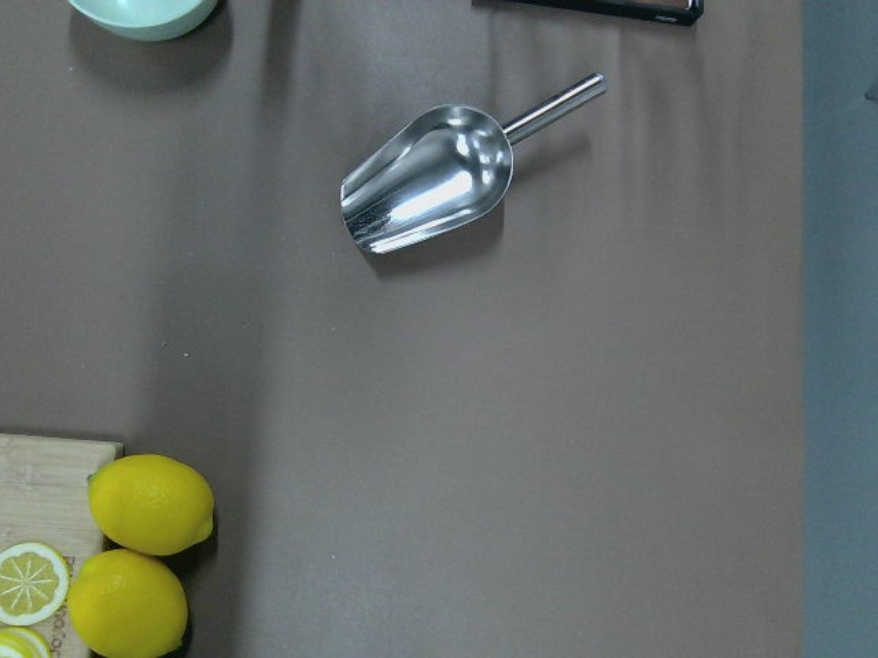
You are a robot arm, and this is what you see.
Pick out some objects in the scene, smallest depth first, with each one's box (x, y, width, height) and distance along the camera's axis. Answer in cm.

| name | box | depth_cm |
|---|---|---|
| yellow lemon | [67, 548, 121, 110] | 42.4 |
| yellow lemon | [89, 455, 125, 100] | 44.0 |
| lemon slice | [0, 541, 70, 85] | 45.8 |
| wooden cutting board | [0, 433, 122, 225] | 47.1 |
| metal scoop | [340, 74, 266, 180] | 52.2 |

